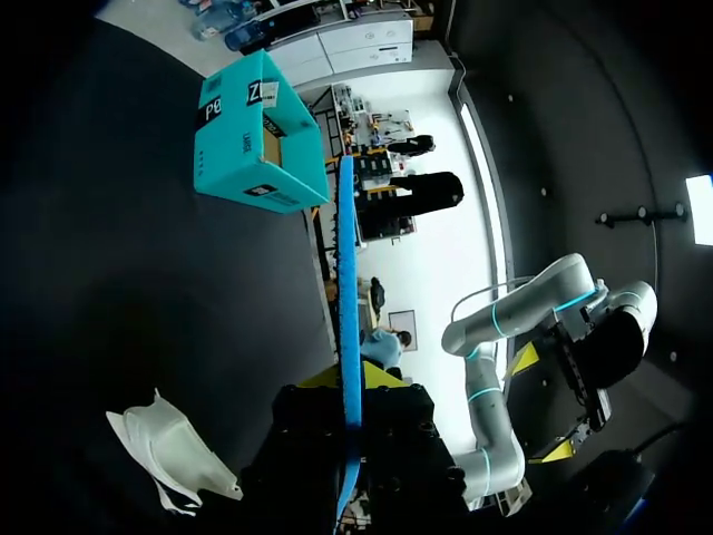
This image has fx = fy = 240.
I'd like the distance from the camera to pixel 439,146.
115.5 in.
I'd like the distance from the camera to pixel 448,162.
115.8 in.
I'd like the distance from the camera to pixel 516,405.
104.6 in.
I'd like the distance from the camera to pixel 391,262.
124.9 in.
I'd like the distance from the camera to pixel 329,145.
126.6 in.
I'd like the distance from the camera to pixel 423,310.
125.2 in.
